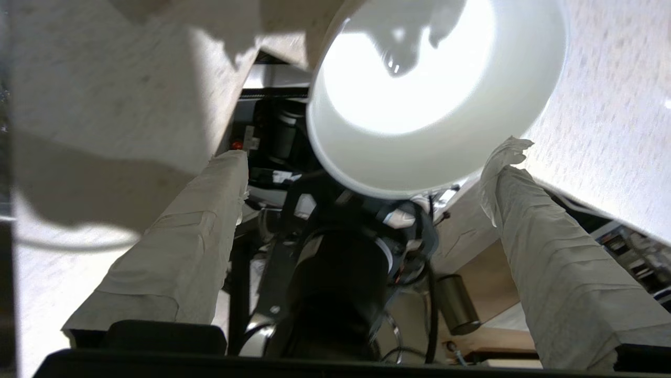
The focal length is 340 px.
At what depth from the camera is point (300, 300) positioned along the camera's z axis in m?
0.27

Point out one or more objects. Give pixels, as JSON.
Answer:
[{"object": "white bowl", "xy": [438, 88]}, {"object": "speckled tabletop", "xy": [613, 121]}]
